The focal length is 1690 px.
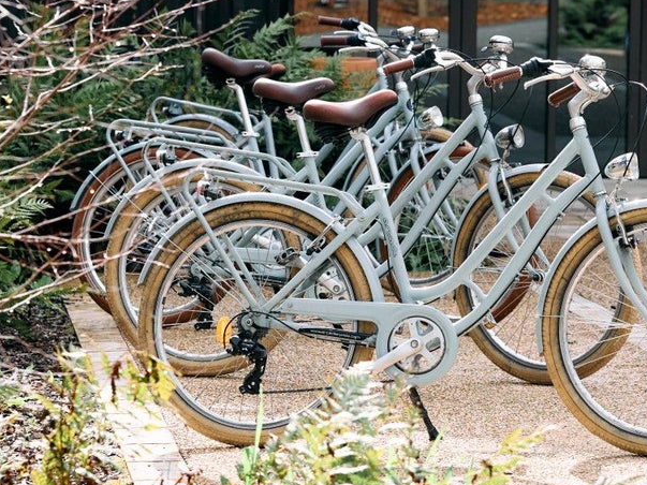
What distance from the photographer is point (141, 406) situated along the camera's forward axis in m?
3.45

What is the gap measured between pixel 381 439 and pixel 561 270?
4.35ft

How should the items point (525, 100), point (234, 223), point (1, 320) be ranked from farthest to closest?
point (525, 100) > point (1, 320) > point (234, 223)

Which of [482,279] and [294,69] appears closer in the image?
[482,279]

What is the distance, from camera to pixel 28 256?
23.9ft

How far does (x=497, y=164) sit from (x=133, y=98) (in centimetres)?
250

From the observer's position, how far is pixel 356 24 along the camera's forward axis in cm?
688

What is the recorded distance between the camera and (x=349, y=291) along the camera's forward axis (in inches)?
203

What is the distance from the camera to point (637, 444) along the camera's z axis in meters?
5.09

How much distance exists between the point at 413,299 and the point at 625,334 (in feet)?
2.31

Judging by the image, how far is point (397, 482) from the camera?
11.2ft

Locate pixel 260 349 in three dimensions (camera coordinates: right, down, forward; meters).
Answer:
(-0.19, 0.32, 5.16)

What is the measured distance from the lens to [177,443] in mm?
5349

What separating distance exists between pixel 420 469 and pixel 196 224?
1.85 metres

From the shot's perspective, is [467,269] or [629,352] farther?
[629,352]

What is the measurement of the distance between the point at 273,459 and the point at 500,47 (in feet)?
9.06

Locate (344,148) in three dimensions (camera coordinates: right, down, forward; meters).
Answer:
(0.09, -0.38, 6.80)

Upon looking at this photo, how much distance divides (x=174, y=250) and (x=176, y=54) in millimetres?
3977

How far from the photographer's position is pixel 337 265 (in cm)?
515

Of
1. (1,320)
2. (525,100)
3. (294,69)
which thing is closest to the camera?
(1,320)

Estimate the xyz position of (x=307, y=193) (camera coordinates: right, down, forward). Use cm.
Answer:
(-6, -19, 661)

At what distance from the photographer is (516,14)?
11.5m

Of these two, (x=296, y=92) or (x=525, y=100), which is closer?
(x=296, y=92)
